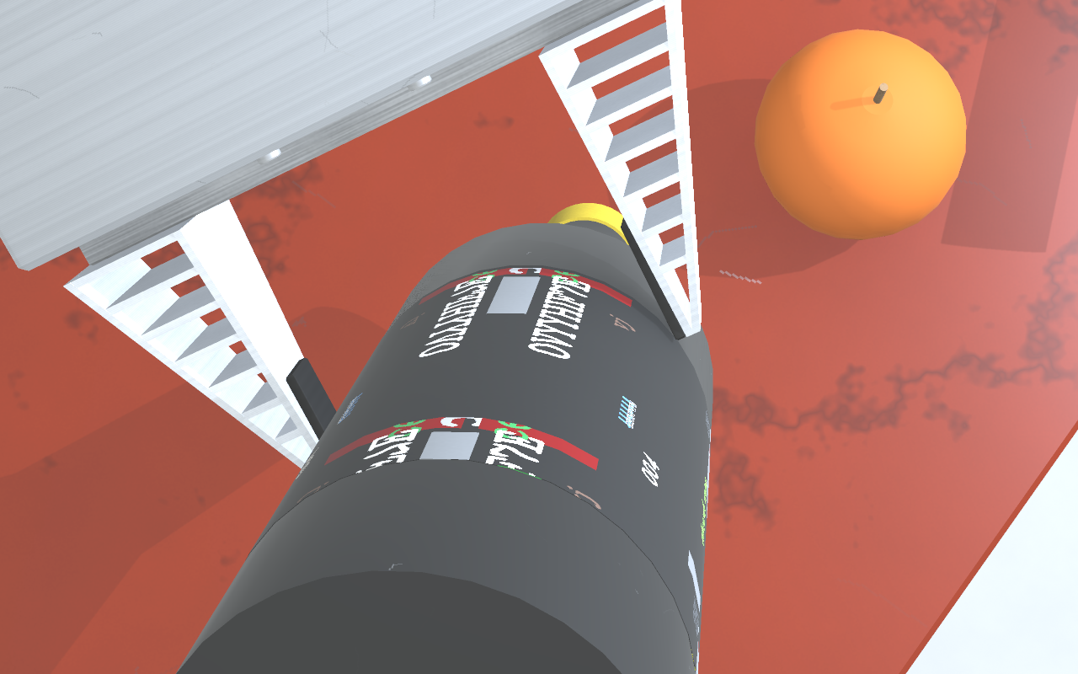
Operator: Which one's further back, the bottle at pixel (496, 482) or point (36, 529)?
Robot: point (36, 529)
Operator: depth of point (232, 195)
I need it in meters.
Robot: 0.383
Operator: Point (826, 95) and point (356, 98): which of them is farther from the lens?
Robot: point (826, 95)
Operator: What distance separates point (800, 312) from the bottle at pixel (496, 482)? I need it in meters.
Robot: 0.338
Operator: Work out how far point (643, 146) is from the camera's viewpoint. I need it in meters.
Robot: 0.363
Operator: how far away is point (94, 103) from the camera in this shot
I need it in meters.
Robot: 0.364
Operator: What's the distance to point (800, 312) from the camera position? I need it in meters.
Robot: 0.599
